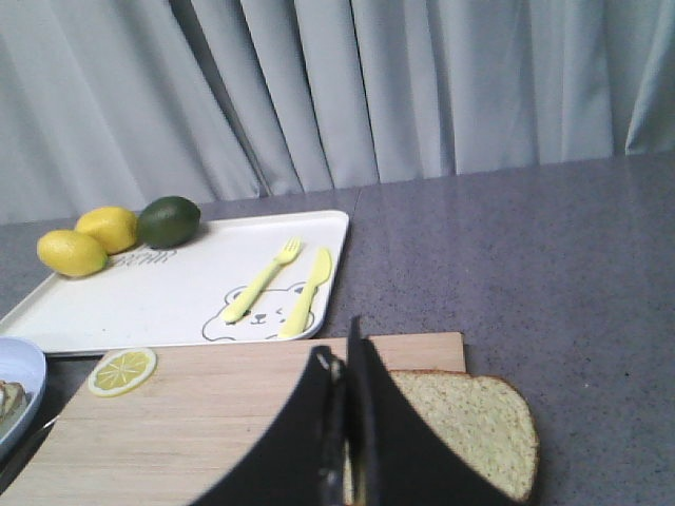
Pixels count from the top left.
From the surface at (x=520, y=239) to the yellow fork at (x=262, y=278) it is 288 mm.
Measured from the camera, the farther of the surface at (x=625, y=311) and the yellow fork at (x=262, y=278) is the yellow fork at (x=262, y=278).
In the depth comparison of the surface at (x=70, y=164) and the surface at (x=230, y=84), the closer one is the surface at (x=230, y=84).
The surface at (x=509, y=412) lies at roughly 333 mm from the camera.
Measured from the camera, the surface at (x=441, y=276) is 538 mm away.
